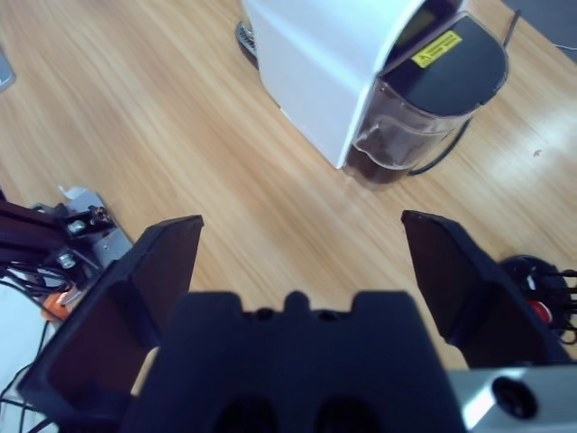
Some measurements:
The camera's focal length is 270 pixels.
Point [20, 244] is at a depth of 25.3cm.
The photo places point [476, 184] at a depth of 36.2cm.
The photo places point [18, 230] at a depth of 24.5cm.
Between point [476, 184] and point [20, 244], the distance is 53.0cm.
